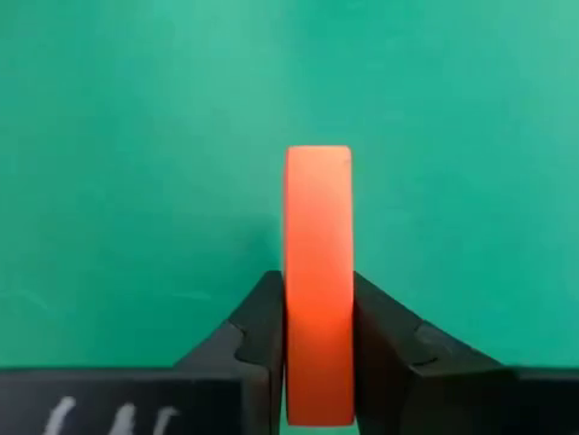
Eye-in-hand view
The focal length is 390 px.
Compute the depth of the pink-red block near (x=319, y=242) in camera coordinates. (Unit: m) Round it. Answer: Estimated at 0.09 meters.
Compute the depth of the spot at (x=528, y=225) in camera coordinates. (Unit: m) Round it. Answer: Estimated at 0.18 meters.
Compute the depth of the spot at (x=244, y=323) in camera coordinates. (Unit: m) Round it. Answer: Estimated at 0.07 meters.
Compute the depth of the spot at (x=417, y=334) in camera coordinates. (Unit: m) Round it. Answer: Estimated at 0.07 meters.
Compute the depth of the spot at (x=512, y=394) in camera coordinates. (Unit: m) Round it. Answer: Estimated at 0.04 meters.
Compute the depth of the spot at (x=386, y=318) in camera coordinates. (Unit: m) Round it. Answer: Estimated at 0.08 meters.
